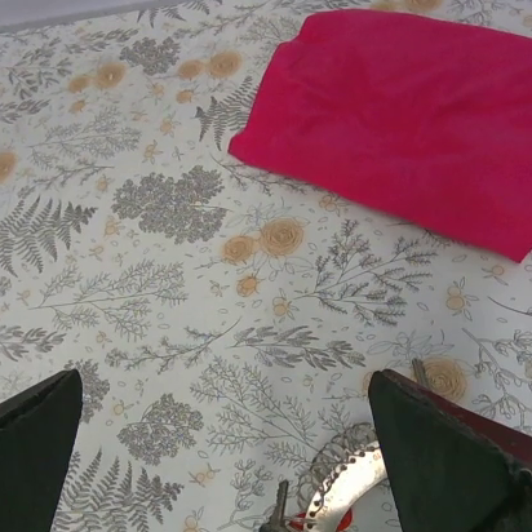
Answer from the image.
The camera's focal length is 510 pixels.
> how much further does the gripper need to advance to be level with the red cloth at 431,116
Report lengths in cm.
33.6 centimeters from the fingertips.
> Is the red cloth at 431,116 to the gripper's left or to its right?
I'm going with right.
